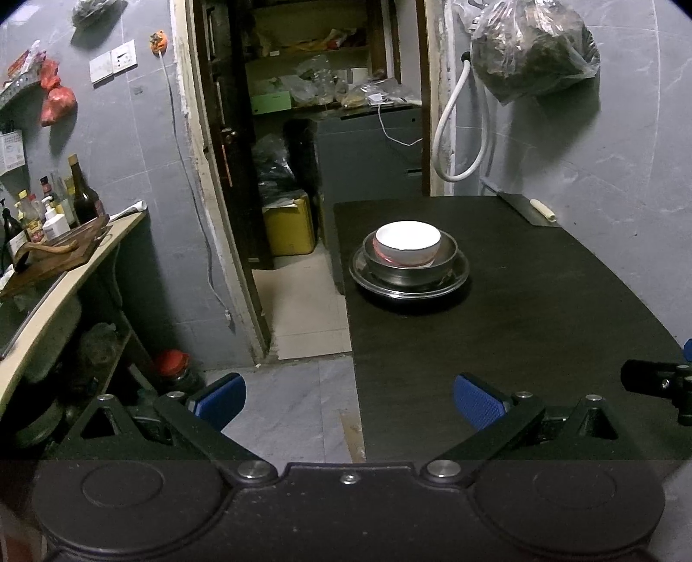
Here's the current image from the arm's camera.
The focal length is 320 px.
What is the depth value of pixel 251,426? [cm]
108.0 centimetres.
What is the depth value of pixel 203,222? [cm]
92.7 centimetres.
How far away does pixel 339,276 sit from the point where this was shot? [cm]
159.1 centimetres.
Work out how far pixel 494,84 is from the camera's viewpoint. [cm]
49.4 centimetres.
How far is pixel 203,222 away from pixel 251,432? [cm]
73.8 centimetres.
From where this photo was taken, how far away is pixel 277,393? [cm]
119.8 centimetres.
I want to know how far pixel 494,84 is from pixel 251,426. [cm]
124.6 centimetres.
